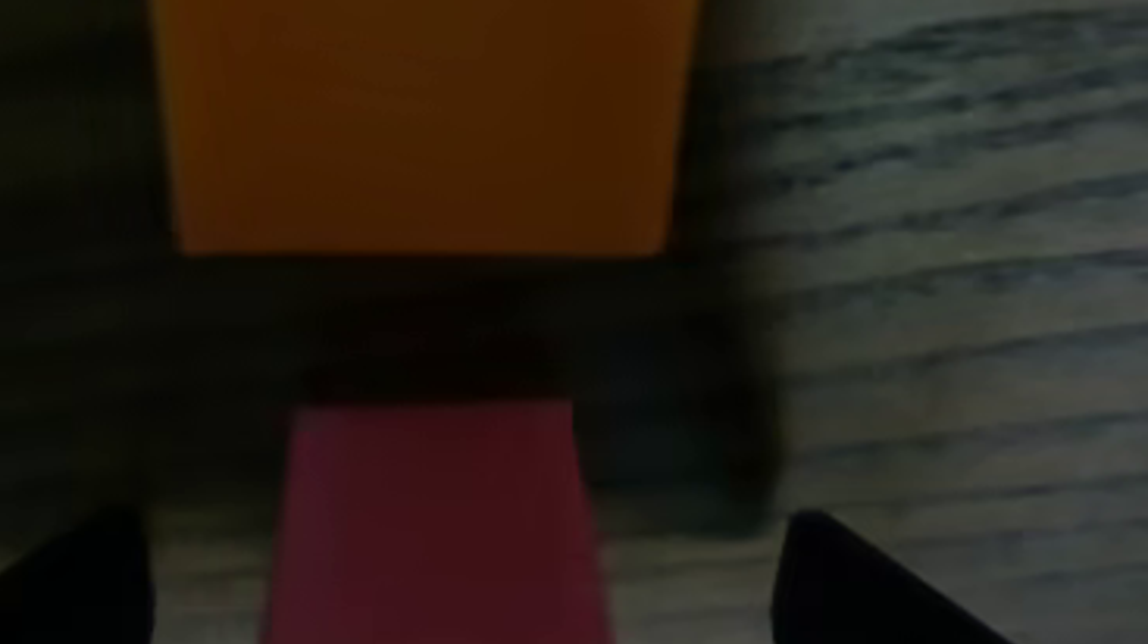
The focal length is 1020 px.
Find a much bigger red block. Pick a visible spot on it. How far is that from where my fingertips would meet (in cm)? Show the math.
Where the fingertips would meet: pixel (452, 571), depth ~ 9.6 cm
Much bigger red block: pixel (433, 629), depth ~ 7.1 cm
Ahead = object depth - fingertip depth = 7.1 - 9.6 = -2.5 cm
Right of the fingertips ~ -0.1 cm
Down from the fingertips ~ -0.5 cm
Straight-line distance = sqrt(ahead**2 + right**2 + down**2) = sqrt((-2.5)**2 + (-0.1)**2 + (-0.5)**2) = 2.6 cm
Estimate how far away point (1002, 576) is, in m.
0.108
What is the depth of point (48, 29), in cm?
7.4
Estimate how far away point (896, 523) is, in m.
0.104
